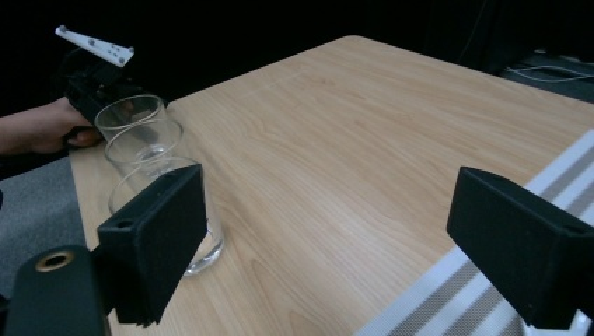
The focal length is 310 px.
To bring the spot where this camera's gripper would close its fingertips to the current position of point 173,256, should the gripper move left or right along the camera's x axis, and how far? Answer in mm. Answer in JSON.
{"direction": "left", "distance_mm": 40}

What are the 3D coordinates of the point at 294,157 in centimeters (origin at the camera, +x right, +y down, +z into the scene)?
(-0.2, -1.3, 38.1)

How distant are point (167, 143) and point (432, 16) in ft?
4.921

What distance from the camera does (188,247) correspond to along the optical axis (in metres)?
0.085

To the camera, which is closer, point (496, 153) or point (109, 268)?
point (109, 268)

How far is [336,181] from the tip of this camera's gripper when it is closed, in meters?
0.233

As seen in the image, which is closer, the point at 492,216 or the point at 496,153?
the point at 492,216

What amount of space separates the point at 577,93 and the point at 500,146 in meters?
1.592

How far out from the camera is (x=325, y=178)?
1.137 ft

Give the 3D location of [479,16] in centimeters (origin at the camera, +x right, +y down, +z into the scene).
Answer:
(78.3, -64.8, 129.0)

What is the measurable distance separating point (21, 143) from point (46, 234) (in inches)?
38.24

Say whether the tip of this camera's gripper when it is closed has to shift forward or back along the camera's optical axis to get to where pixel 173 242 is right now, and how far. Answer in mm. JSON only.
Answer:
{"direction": "back", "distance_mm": 37}

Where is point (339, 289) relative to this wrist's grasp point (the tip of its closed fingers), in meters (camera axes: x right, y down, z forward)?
(0.026, 0.092, 0.134)

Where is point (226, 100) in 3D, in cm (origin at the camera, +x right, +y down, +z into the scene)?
(-11.9, -11.5, 51.8)

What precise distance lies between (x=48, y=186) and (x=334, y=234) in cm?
155.1

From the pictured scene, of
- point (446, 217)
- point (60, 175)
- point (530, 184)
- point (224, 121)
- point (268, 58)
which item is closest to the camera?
point (446, 217)

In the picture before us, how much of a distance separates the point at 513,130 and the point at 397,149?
15.0 centimetres

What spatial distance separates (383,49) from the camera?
619 mm

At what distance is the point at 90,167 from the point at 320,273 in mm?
344

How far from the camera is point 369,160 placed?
363 mm

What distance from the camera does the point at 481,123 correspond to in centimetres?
39.6

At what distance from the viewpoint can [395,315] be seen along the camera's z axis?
22.7 centimetres

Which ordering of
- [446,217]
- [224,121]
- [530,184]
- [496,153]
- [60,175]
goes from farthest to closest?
[60,175] → [224,121] → [496,153] → [530,184] → [446,217]

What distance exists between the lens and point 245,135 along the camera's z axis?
43.0cm

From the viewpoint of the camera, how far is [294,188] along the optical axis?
34.0cm

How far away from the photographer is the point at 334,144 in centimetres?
39.3
